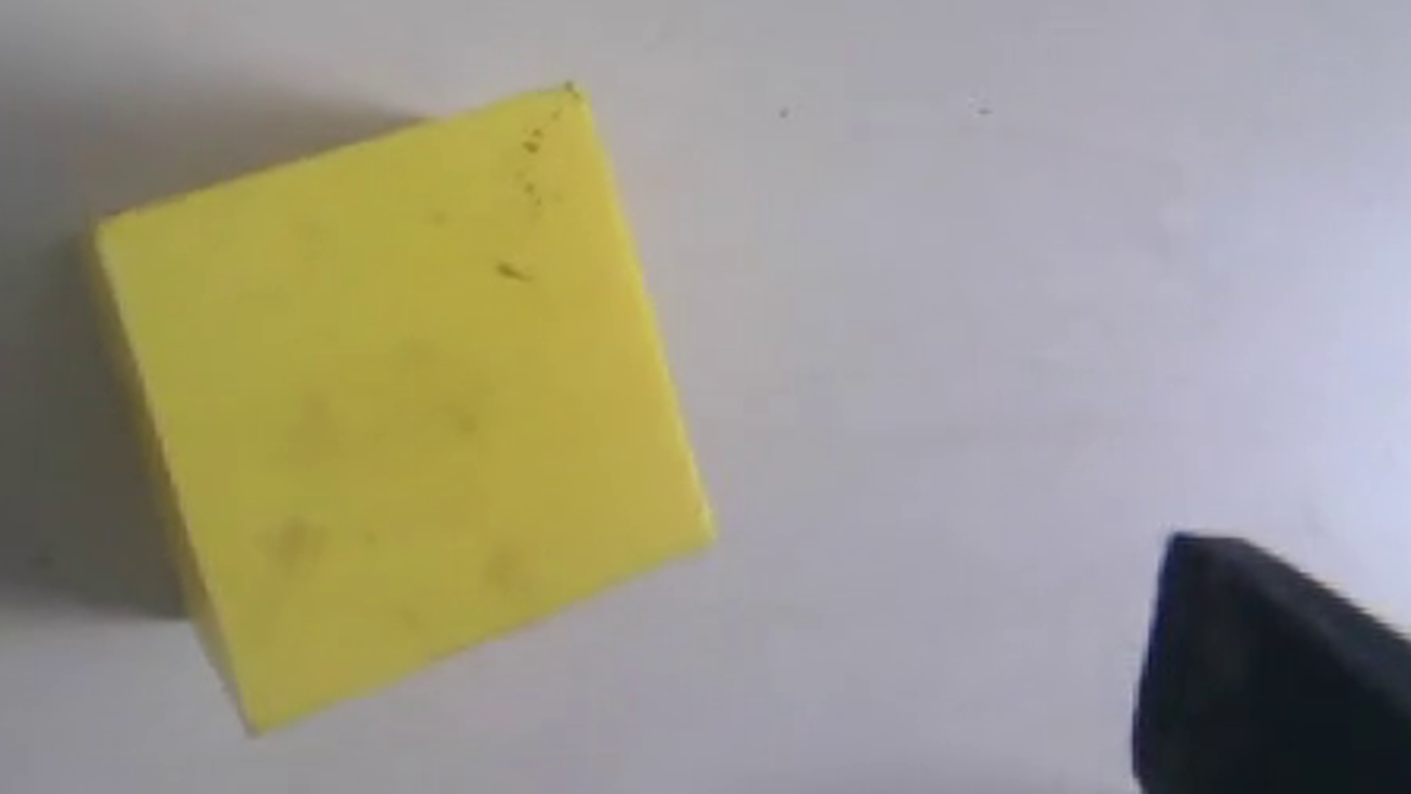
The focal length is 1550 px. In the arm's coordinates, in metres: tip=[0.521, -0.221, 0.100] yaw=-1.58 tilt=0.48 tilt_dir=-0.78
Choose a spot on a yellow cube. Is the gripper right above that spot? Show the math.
Yellow cube: at (390, 343)
Going straight down, the gripper lands at: (374, 499)
Offset right in the image ≈ 0.002 m
Offset up in the image ≈ 0.017 m
Image right, in the arm's axes = (cos(yaw), sin(yaw)) = (cos(-1.58), sin(-1.58)) = (-0.009, -1.000)
Image up, in the arm's axes = (-sin(yaw), cos(yaw)) = (1.000, -0.009)
Move = offset right · image right + offset up · image up = 0.002 · (-0.009, -1.000) + 0.017 · (1.000, -0.009) = (0.017, -0.002) m
Target = tip + move = (0.521, -0.221) + (0.017, -0.002) = (0.538, -0.223) m
Distance to move = √(0.017² + (-0.002)²) = 0.017 m
Lined up (within 0.02 m)? 0.017 < 0.02, so yes
